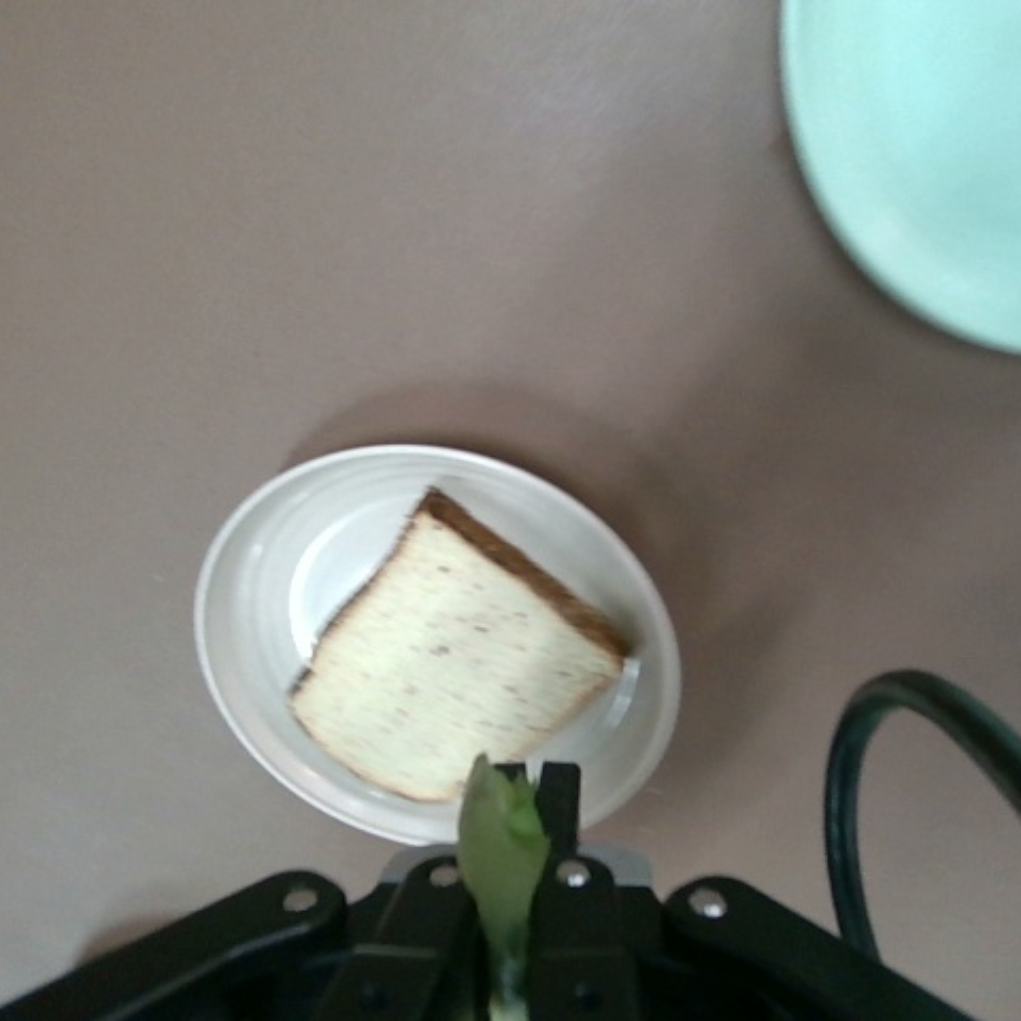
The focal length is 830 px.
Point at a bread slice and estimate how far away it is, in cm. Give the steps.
Pixel: (464, 654)
Endpoints: (353, 598), (542, 741)
Size in the image = √((542 - 353)² + (741 - 598)²) = 237 px
True size ≈ 10.1 cm
Distance from the camera = focal length · true size / size in the image = 830 · 10.1 / 237 = 35.4 cm
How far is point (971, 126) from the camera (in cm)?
25.0
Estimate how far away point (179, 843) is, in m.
0.432
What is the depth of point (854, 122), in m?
0.246
